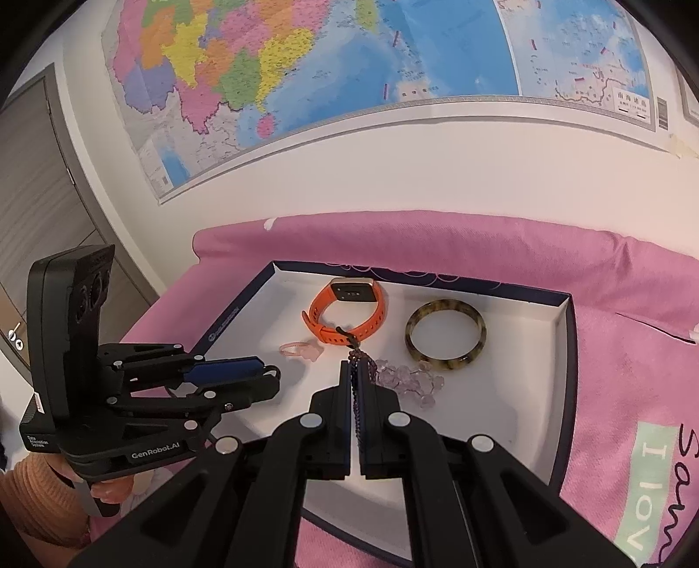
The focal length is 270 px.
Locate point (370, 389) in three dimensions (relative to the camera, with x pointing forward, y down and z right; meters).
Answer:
(0.097, 0.033, 0.007)

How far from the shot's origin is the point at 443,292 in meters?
0.205

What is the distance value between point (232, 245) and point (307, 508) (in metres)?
0.428

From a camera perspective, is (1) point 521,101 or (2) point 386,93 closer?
(1) point 521,101

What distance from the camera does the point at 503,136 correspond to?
0.166 meters

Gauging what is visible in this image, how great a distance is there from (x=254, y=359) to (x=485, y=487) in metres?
0.165

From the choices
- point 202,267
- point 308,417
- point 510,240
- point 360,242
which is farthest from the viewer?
point 202,267

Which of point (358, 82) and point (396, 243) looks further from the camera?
point (396, 243)

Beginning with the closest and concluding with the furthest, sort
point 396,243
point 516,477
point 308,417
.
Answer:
1. point 516,477
2. point 308,417
3. point 396,243

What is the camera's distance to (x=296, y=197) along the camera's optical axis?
333mm

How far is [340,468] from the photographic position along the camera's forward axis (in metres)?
0.065

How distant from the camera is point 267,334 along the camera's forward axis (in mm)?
254

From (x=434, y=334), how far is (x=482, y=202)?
13.6 cm

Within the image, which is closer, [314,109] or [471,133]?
[471,133]

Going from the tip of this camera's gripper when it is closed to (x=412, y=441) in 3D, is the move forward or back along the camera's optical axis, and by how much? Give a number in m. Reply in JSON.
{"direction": "back", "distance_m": 0.062}

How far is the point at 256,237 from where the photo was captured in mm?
392

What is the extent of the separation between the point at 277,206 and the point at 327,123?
15.9 centimetres

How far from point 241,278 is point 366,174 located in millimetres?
231

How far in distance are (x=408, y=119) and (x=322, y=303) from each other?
190 millimetres

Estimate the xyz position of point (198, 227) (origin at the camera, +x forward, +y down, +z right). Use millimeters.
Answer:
(536, -175, -356)

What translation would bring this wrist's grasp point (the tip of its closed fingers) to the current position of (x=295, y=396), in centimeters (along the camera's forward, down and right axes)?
(6.6, 3.6, -4.4)

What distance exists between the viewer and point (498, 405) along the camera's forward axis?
14.3cm

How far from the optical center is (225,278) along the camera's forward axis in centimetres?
39.3

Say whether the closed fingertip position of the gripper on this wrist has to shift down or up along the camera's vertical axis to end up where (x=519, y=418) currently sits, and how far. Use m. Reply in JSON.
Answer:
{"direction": "down", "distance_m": 0.035}

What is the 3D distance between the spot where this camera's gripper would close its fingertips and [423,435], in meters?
0.064

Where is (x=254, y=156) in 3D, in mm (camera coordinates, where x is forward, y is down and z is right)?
(310, -199, -131)

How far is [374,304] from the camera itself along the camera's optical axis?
0.238 m
